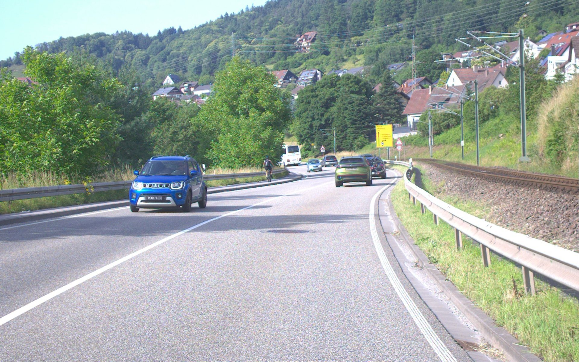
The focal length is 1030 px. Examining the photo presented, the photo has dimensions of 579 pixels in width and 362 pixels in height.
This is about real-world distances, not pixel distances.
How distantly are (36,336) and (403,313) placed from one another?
348 cm

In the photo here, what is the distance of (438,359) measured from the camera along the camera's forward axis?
25.3 ft

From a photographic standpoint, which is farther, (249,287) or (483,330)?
(249,287)

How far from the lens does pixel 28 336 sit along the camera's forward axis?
332 inches

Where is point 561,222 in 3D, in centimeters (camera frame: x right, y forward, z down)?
(421, 1584, 69)

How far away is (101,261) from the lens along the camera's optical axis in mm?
14295

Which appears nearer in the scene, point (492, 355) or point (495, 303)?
point (492, 355)

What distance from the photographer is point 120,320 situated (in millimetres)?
9209

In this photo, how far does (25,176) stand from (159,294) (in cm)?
2021

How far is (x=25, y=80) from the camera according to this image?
3661 cm

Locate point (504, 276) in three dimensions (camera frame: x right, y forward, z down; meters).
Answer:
(2.37, 11.31, 1.08)

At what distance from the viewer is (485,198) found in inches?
927

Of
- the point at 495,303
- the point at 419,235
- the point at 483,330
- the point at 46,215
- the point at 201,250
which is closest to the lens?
the point at 483,330

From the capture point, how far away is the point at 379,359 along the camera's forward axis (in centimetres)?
764

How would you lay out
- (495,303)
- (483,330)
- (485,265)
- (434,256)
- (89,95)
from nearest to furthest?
(483,330) → (495,303) → (485,265) → (434,256) → (89,95)

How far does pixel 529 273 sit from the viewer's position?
451 inches

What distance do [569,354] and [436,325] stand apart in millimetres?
2065

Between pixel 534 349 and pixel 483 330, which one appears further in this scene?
pixel 483 330

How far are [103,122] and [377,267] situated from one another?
2313 centimetres

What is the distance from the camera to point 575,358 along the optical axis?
7.22 meters

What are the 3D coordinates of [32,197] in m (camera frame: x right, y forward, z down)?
(-7.23, 29.23, 0.56)

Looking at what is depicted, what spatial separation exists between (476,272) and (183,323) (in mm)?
4220

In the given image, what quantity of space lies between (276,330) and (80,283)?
3731 millimetres
